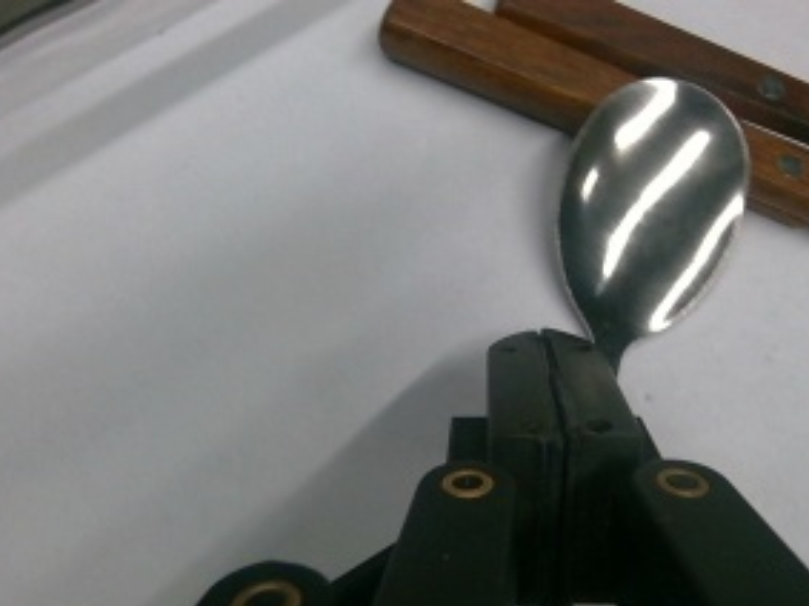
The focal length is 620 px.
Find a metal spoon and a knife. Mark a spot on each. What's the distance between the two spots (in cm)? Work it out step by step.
Metal spoon: pixel (658, 172), depth ≈ 10.7 cm
Knife: pixel (607, 30), depth ≈ 13.0 cm
Gap in the image plane ≈ 3.7 cm
Depth gap = 13.0 − 10.7 = 2.3 cm
Straight-line distance = √(gap in the image plane² + depth gap²) = √(3.7² + 2.3²) = 4.4 cm
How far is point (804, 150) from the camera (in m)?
0.13
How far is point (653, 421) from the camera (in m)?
0.11
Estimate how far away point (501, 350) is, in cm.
9.8
